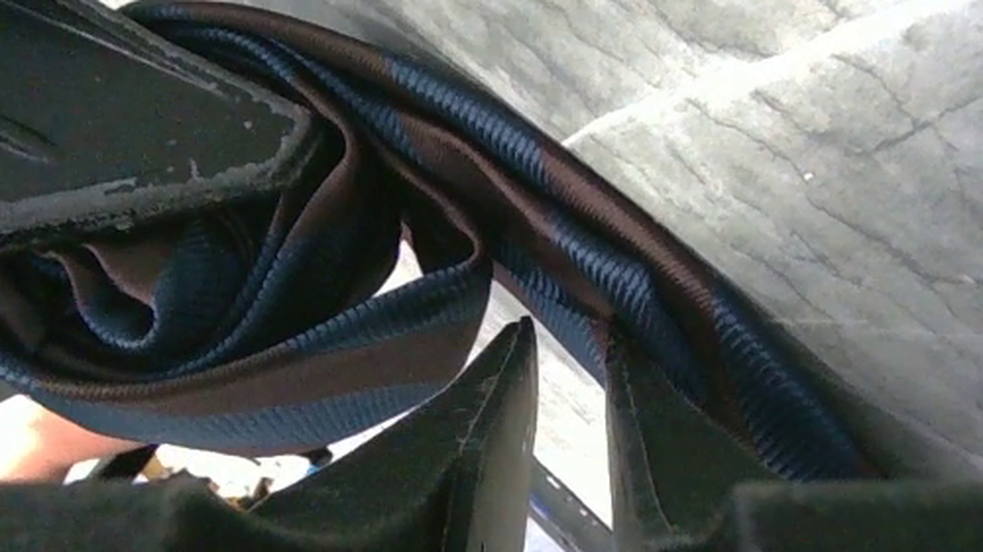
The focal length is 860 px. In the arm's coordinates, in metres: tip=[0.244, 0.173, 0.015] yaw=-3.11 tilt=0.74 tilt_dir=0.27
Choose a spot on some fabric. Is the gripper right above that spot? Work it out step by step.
Fabric: pixel (199, 332)
Spot straight below the gripper: (576, 338)
Offset right in the image ≈ -0.042 m
Offset up in the image ≈ 0.013 m
Image right, in the arm's axes = (cos(yaw), sin(yaw)) = (cos(-3.11), sin(-3.11)) = (-1.000, -0.032)
Image up, in the arm's axes = (-sin(yaw), cos(yaw)) = (0.032, -1.000)
Move = offset right * image right + offset up * image up = -0.042 * (-1.000, -0.032) + 0.013 * (0.032, -1.000) = (0.042, -0.012) m
Target = tip + move = (0.244, 0.173) + (0.042, -0.012) = (0.286, 0.161) m
Length of the move = sqrt(0.042^2 + (-0.012)^2) = 0.044 m
Lined up (within 0.02 m)? 0.044 >= 0.02, so no
